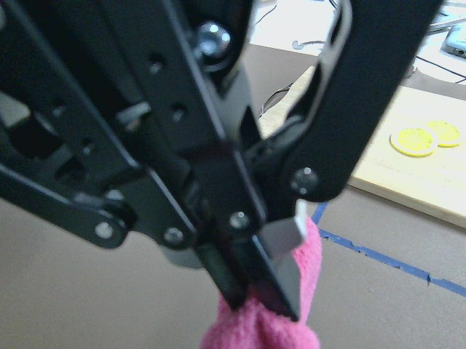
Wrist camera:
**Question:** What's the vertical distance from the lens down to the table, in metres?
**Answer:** Roughly 0.322 meters

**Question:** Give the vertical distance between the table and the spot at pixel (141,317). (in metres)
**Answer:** Roughly 0.000 meters

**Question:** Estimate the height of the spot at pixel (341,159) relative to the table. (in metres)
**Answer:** Roughly 0.269 meters

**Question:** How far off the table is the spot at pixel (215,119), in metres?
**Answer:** Roughly 0.279 meters

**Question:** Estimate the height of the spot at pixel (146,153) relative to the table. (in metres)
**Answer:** Roughly 0.266 meters

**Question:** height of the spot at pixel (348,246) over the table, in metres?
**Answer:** Roughly 0.000 meters

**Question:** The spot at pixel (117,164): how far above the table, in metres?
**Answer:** Roughly 0.267 meters

